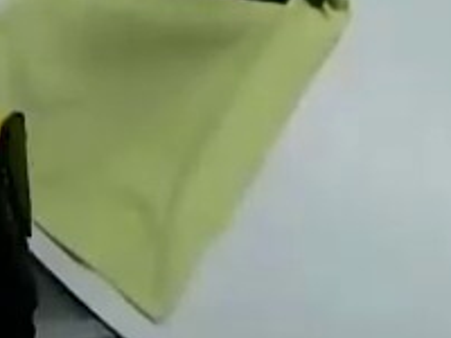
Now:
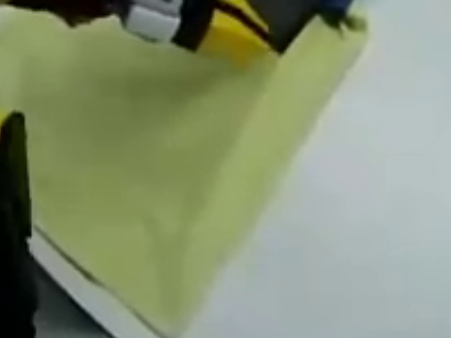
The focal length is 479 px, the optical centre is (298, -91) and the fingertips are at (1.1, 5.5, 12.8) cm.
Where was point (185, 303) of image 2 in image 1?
[172, 284]
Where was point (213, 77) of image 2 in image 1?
[199, 58]
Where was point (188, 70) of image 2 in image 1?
[175, 49]
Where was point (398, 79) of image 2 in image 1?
[381, 62]
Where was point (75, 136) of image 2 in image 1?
[68, 117]
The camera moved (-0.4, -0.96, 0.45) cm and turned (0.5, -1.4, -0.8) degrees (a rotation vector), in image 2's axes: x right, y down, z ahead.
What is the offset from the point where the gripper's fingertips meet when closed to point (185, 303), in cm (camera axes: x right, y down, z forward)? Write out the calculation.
Match in image 1: (172, 284)
Lens distortion: too large to triangulate
Depth ≈ 17.9 cm
Right of the camera ≈ -5.8 cm
Down from the camera ≈ 20.4 cm
Offset = (right, down, depth) - fingertips = (-5.8, 20.4, 17.9) - (1.1, 5.5, 12.8) = (-6.9, 14.9, 5.1) cm
Between the fingers? no
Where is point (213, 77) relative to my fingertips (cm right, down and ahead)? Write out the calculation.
Match in image 1: (199, 58)
Lens distortion: too large to triangulate
Depth ≈ 31.7 cm
Right of the camera ≈ -6.0 cm
Down from the camera ≈ 11.8 cm
Offset = (right, down, depth) - fingertips = (-6.0, 11.8, 31.7) - (1.1, 5.5, 12.8) = (-7.1, 6.3, 18.9) cm
Between the fingers? no
